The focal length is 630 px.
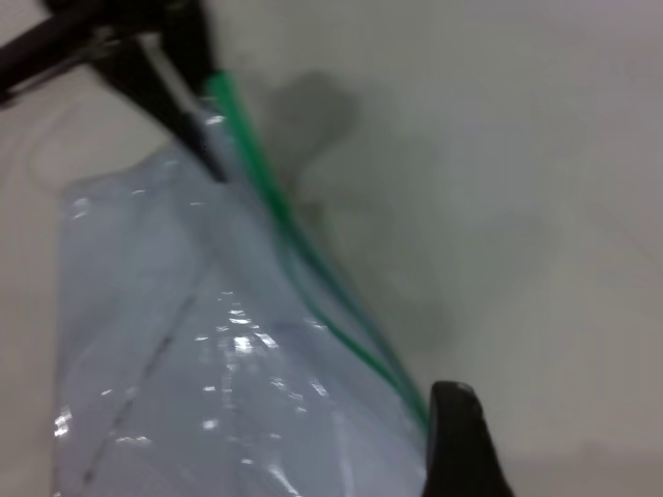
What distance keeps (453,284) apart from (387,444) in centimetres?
9.3

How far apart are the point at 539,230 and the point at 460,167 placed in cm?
5.8

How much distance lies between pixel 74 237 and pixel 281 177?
14.1 cm

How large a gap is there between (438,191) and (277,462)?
0.177 m

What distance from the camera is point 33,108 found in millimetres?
454

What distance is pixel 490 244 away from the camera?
353 millimetres

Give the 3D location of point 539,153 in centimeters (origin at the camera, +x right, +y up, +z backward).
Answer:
(12.3, 5.8, -36.6)

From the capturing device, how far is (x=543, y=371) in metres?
0.325

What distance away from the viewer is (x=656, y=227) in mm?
339

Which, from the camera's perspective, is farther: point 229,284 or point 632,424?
point 229,284

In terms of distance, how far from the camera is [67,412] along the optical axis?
14.59 inches

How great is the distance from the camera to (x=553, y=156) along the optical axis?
36.4cm

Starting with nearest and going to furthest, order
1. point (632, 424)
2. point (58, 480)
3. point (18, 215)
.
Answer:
point (632, 424) < point (58, 480) < point (18, 215)

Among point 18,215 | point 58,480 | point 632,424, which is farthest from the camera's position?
point 18,215

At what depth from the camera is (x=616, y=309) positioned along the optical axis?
0.328m

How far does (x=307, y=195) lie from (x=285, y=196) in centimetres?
1.4

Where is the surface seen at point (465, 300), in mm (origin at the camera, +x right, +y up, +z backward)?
(76, -26, -345)

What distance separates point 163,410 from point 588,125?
29.2 centimetres

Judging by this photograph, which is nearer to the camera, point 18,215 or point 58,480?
point 58,480

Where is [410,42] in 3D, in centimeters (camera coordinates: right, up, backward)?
(5.5, 13.6, -40.8)

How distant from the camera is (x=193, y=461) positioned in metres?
0.344

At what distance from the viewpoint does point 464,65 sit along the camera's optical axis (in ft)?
1.295
